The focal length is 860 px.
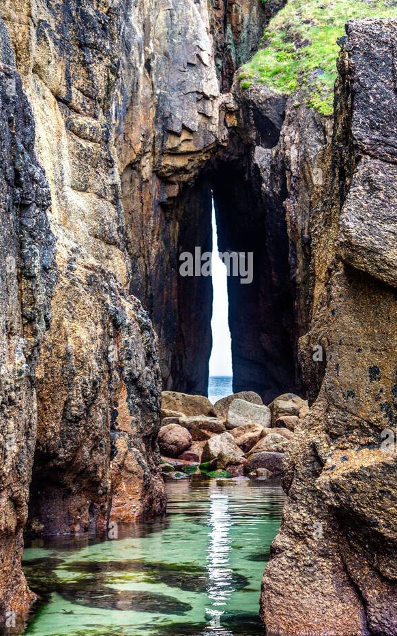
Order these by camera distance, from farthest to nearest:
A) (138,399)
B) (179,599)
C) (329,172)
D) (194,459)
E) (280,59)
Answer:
(280,59) → (194,459) → (138,399) → (329,172) → (179,599)

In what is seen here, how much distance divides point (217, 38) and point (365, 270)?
97.4ft

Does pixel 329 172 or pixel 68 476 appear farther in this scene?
pixel 68 476

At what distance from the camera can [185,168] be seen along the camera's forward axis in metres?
28.0

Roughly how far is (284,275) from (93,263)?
2004cm

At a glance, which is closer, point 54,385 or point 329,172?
point 329,172

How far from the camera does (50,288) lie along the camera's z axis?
8.57 metres

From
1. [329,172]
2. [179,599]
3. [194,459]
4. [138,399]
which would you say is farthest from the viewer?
[194,459]

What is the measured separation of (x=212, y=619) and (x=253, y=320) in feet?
100

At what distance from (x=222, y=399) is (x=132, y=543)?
17.3 m

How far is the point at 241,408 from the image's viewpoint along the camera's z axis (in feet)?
83.9

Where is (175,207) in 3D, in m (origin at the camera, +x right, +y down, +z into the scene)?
(-0.78, -3.78, 29.33)

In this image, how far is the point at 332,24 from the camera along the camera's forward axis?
104 ft

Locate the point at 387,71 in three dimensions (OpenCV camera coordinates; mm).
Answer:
(1438, -1884, 6490)

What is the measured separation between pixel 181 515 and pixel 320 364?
20.7 ft

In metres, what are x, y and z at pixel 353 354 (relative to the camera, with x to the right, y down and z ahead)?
(1.16, 0.27, 6.45)

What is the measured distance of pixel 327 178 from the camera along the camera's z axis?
9166 millimetres

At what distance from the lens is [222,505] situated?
1500 centimetres

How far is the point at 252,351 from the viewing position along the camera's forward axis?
37474mm

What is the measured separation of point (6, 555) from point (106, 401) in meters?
5.43

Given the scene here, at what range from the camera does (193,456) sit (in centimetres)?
2116

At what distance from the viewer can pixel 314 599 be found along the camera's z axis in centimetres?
625

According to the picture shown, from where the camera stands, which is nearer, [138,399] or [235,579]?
[235,579]
